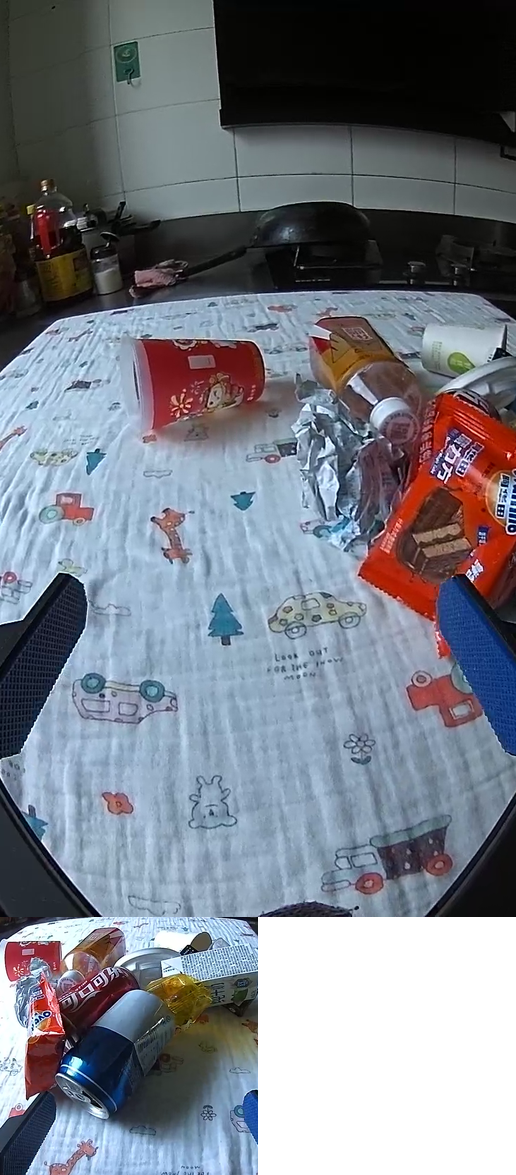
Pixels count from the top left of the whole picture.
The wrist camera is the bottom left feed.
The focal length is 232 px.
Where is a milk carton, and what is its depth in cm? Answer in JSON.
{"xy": [216, 971], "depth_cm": 23.1}
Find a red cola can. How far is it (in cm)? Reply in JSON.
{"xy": [95, 998], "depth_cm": 22.5}
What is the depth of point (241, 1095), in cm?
20.0
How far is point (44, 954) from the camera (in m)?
0.37
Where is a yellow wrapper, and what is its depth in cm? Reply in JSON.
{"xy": [178, 998], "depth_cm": 21.3}
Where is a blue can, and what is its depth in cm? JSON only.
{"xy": [118, 1058], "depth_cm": 16.9}
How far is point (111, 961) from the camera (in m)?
0.32
